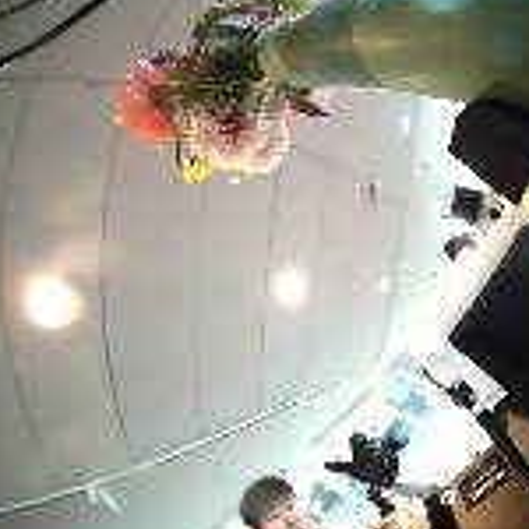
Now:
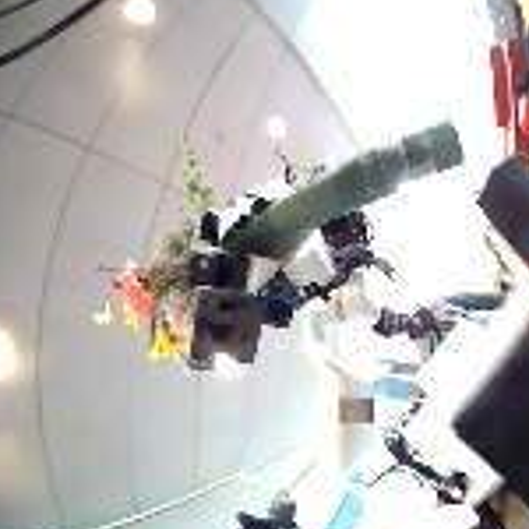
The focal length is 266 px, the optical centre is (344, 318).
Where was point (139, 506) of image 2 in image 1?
[205, 430]
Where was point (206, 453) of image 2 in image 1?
[270, 376]
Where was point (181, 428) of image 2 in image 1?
[248, 353]
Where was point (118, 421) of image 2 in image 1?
[187, 349]
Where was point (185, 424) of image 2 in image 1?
[251, 349]
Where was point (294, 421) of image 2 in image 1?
[352, 347]
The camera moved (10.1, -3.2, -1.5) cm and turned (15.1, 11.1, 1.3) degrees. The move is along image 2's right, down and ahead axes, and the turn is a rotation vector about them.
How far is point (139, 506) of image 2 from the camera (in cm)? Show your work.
Same point in image 1: (205, 430)
Lens distortion: too large to triangulate
Estimated depth ≈ 125.0 cm
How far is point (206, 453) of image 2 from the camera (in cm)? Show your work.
Same point in image 1: (270, 376)
Lens distortion: too large to triangulate
Estimated depth ≈ 184.3 cm
